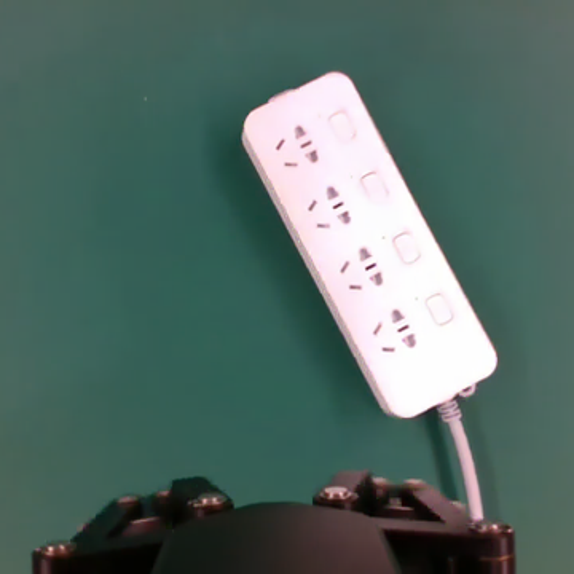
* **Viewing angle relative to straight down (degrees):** 7
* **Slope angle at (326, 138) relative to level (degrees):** 2
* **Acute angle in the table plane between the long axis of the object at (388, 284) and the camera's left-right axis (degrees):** 62
